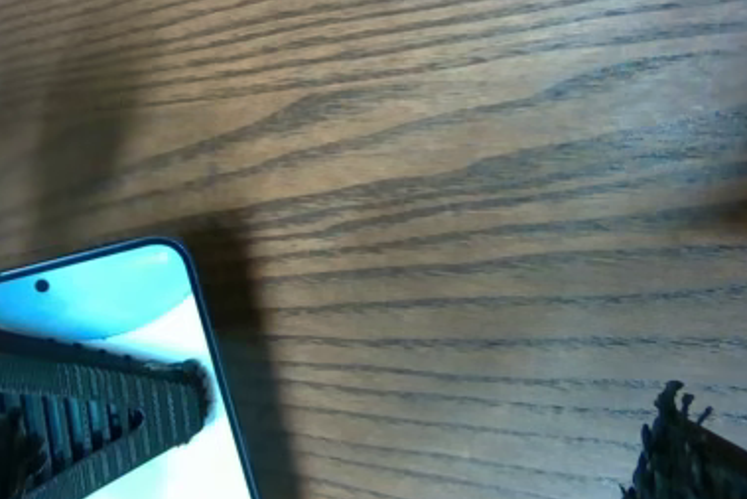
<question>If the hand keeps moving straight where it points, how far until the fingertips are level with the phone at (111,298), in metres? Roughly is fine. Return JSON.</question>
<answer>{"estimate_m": 0.07}</answer>
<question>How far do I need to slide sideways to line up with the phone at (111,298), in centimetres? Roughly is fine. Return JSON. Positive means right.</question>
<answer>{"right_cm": -6}</answer>
